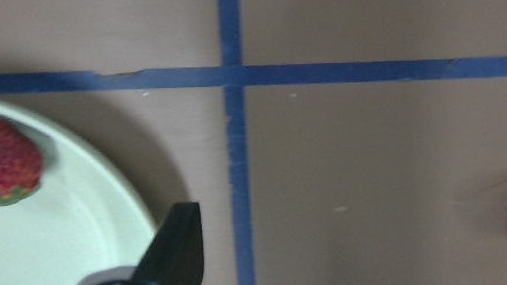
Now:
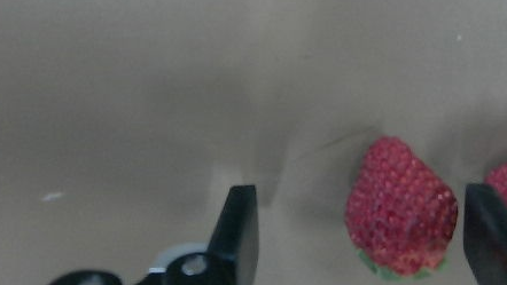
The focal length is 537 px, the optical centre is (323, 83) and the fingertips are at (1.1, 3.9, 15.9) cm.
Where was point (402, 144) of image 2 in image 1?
out of view
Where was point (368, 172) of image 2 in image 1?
out of view
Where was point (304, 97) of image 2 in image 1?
[483, 157]
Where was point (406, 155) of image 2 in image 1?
out of view
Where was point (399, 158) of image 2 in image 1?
out of view
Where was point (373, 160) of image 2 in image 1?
out of view
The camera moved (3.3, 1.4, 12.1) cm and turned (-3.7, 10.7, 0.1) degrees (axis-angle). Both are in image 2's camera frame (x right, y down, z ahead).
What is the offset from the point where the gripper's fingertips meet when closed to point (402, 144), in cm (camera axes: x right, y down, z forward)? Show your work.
Match in image 1: out of view, so can't triangulate
Estimated depth ~ 15.2 cm
Right of the camera = (x - centre x) * depth / focal length = (402 - 323) * 15.2 / 537 = 2.2 cm
Down from the camera = (y - centre y) * depth / focal length = (144 - 83) * 15.2 / 537 = 1.7 cm
From the fingertips = (right, down, depth) - fingertips = (2.2, 1.7, 15.2) - (1.1, 3.9, 15.9) = (1.1, -2.2, -0.7) cm
Would closing now pinch that exact spot? no
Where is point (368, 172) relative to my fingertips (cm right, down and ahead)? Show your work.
Match in image 1: out of view, so can't triangulate
Estimated depth ~ 15.0 cm
Right of the camera = (x - centre x) * depth / focal length = (368 - 323) * 15.0 / 537 = 1.3 cm
Down from the camera = (y - centre y) * depth / focal length = (172 - 83) * 15.0 / 537 = 2.5 cm
From the fingertips = (right, down, depth) - fingertips = (1.3, 2.5, 15.0) - (1.1, 3.9, 15.9) = (0.2, -1.4, -0.9) cm
Would closing now pinch that exact spot? maybe
